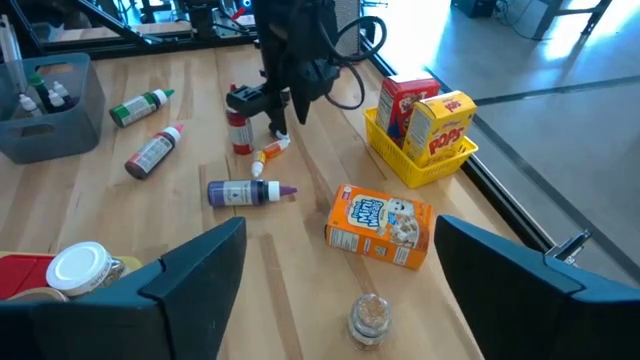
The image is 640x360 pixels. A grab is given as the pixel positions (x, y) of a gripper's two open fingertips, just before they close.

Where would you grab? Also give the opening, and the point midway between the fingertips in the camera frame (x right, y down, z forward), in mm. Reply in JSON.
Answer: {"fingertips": [[120, 177], [163, 174]], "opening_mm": 62, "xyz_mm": [-261, 0, 480]}

